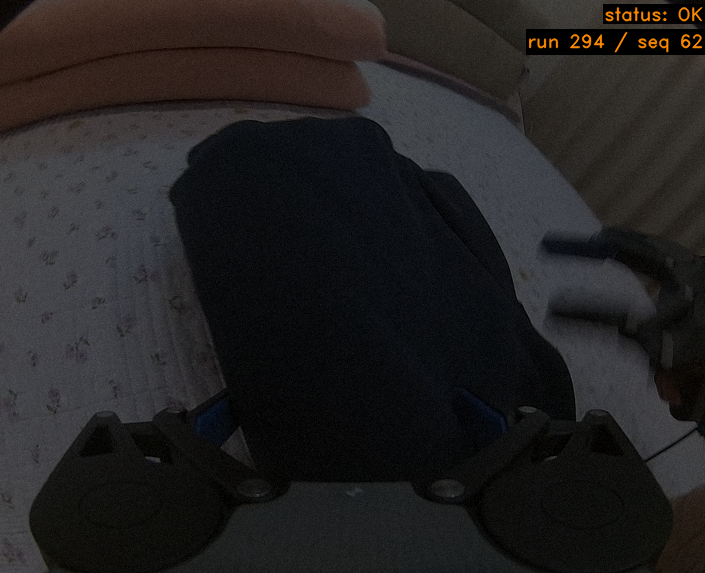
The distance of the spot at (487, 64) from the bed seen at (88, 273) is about 61.6 in.
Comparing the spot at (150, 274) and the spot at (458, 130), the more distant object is the spot at (458, 130).
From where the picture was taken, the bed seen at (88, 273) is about 6.2 in away.
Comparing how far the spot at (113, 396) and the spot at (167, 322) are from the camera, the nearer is the spot at (113, 396).
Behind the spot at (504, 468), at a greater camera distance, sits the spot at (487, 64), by 39.1 in.
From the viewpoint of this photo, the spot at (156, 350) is 6.2 in away.
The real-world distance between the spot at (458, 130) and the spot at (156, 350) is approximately 30.5 in.
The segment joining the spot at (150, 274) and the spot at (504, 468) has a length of 8.3 in.
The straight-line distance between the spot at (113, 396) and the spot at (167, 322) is 2.2 in.
